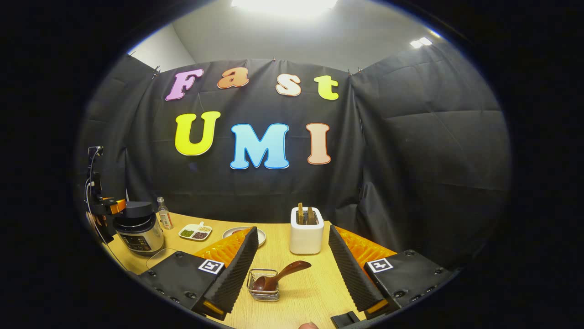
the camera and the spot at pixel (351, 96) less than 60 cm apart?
no

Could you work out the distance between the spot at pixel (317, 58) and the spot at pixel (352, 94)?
roughly 57.7 cm

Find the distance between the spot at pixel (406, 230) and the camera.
roughly 51.9 cm

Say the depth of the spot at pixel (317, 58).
roughly 102.7 cm

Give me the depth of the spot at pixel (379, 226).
roughly 69.8 cm

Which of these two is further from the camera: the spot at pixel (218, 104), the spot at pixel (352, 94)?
the spot at pixel (352, 94)

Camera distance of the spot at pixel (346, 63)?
roughly 106.0 cm

